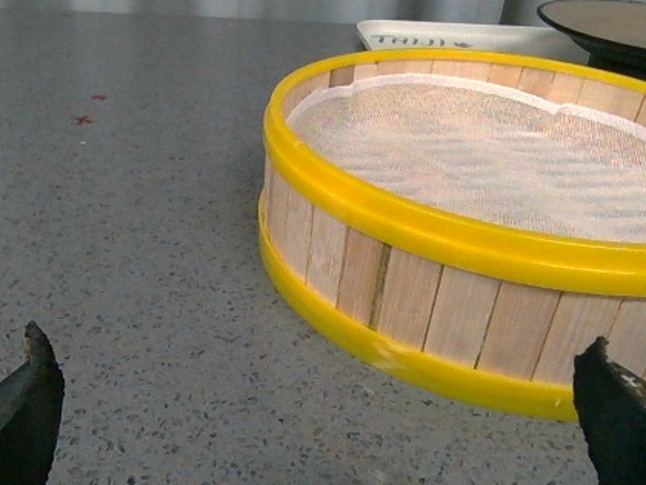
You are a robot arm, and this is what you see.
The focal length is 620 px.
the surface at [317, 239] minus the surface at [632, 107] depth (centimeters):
-11.8
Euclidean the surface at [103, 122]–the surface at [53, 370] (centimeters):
34.7
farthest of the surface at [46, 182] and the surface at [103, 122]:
surface at [103, 122]
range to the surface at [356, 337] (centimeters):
22.7
